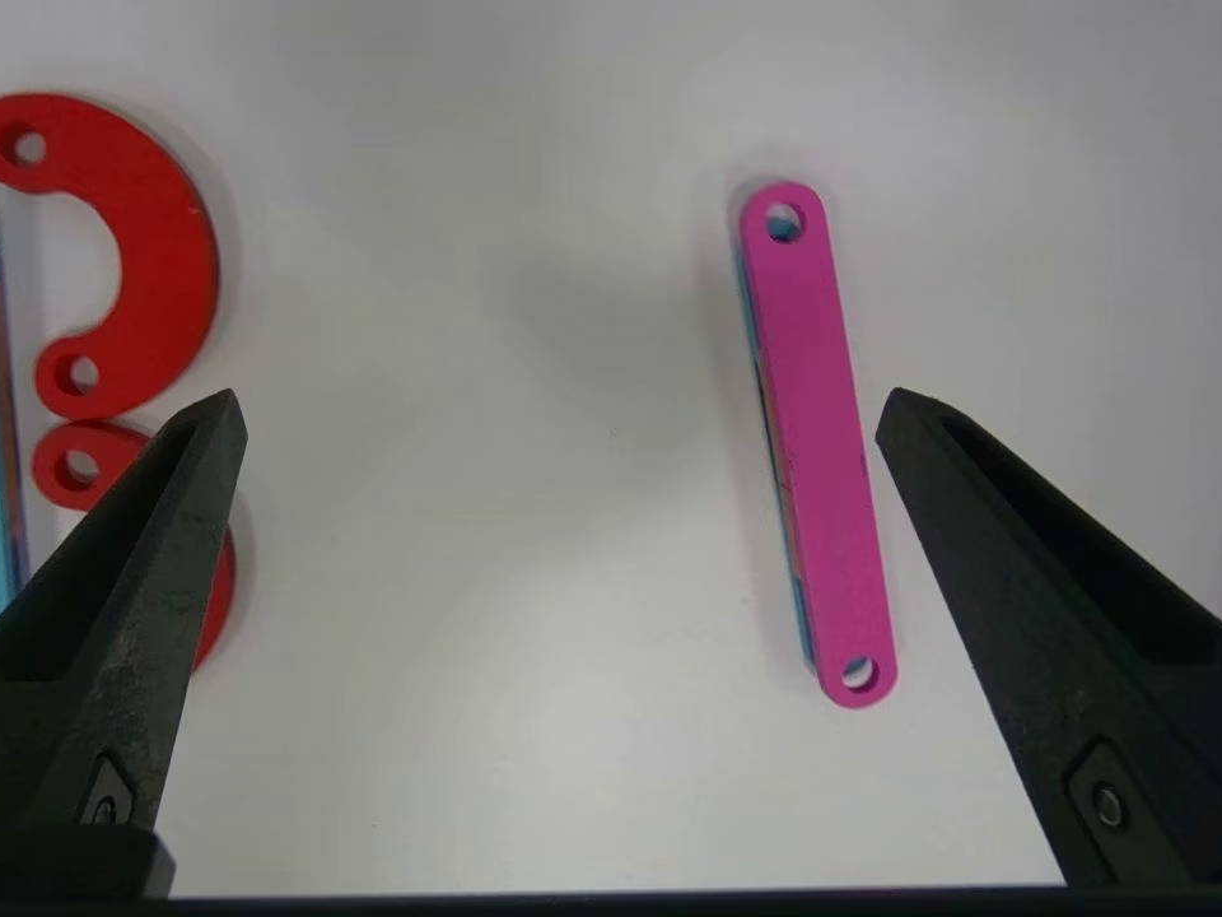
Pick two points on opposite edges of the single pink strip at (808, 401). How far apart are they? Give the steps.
Physical span ≈ 13.1 cm
Edge pixels: (772, 182), (859, 707)
Span in pixels = √((859 - 772)² + (707 - 182)²) = 532 px
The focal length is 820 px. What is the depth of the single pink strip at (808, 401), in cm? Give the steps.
Distance from the camera = focal length · physical span / span in pixels = 820 · 13.1 / 532 = 20.2 cm
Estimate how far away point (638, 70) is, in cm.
19.3
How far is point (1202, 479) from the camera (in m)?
0.216
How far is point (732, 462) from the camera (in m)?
0.207
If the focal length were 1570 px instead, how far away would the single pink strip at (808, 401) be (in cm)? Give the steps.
Distance from the camera = focal length · physical span / span in pixels = 1570 · 13.1 / 532 = 38.7 cm
